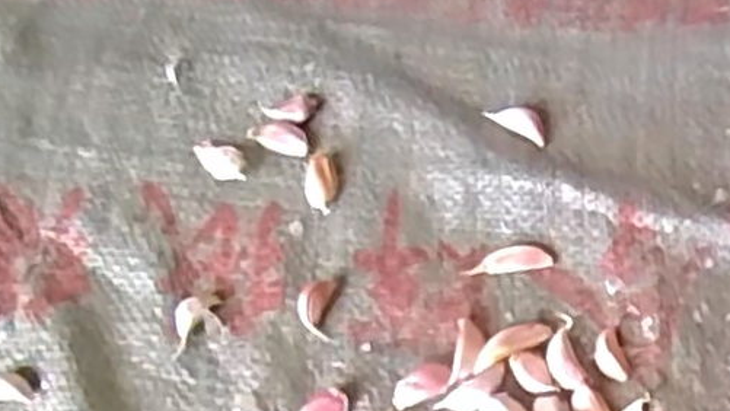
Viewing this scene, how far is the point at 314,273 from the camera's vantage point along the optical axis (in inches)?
15.84

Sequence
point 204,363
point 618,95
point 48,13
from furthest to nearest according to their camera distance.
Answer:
1. point 48,13
2. point 618,95
3. point 204,363

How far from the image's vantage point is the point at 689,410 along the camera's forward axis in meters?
0.356

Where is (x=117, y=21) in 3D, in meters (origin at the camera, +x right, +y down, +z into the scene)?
(-0.108, -0.081, 0.472)

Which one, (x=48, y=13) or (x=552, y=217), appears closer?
(x=552, y=217)

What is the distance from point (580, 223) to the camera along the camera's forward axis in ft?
1.305

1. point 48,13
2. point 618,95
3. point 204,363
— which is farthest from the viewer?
point 48,13

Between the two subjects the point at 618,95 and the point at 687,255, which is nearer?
the point at 687,255

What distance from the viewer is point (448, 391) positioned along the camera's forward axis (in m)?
0.366

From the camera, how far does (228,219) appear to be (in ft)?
1.373

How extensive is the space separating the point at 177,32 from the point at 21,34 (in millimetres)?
66

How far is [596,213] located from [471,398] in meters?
0.092

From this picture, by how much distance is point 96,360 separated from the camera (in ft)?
1.281

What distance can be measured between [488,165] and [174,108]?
0.138 meters

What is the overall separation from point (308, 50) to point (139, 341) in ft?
0.477

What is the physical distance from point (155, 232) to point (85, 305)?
0.126ft

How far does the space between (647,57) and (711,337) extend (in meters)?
0.134

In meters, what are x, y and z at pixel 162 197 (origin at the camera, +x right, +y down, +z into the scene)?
(-0.081, -0.003, 0.426)

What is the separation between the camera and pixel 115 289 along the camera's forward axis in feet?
1.338

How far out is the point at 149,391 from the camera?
1.259 feet

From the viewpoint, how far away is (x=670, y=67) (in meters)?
0.432

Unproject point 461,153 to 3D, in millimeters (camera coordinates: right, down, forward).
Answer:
(40, -21, 416)

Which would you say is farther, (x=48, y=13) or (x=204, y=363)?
(x=48, y=13)
